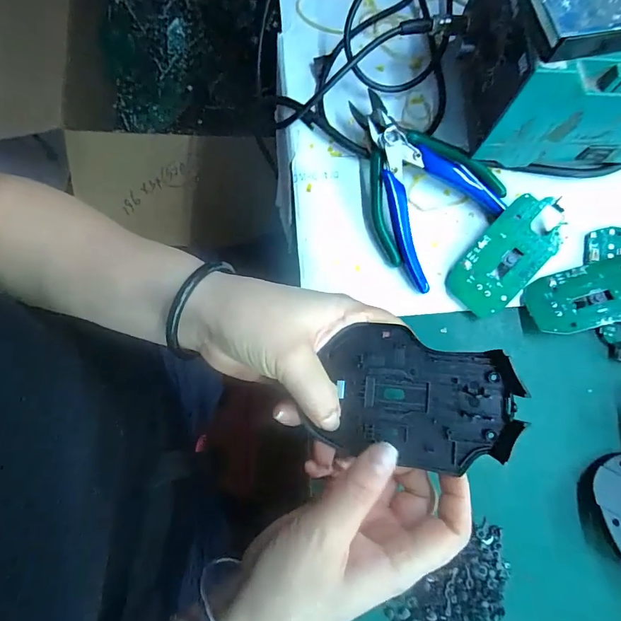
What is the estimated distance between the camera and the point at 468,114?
12.11 inches

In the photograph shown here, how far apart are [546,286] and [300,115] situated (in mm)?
222

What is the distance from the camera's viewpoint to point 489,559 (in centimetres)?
27.4

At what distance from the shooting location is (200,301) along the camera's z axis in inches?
8.85

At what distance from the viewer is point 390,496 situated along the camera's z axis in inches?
9.89

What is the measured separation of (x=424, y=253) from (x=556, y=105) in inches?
4.62

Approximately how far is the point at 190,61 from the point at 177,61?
0.084 feet

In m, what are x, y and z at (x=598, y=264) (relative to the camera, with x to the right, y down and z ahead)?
(0.205, -0.033, 0.299)

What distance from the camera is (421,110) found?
0.330 metres

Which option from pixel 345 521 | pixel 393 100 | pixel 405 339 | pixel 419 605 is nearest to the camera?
pixel 345 521

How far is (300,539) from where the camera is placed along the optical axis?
0.207 metres

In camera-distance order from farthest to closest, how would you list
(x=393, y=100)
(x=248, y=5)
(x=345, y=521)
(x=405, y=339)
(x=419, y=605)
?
1. (x=248, y=5)
2. (x=393, y=100)
3. (x=419, y=605)
4. (x=405, y=339)
5. (x=345, y=521)

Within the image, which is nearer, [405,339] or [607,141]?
[405,339]

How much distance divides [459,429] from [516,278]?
129 mm

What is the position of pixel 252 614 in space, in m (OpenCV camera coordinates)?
(-0.027, 0.145, 0.201)

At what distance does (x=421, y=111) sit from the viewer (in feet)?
1.082

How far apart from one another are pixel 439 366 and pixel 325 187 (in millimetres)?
166

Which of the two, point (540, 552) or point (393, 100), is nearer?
point (540, 552)

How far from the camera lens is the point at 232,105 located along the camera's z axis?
0.811 meters

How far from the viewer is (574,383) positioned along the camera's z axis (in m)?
0.299

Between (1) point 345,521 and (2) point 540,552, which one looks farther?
(2) point 540,552

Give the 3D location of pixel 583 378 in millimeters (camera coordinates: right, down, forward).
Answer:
(194, 49, 300)

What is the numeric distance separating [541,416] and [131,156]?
25.65 inches
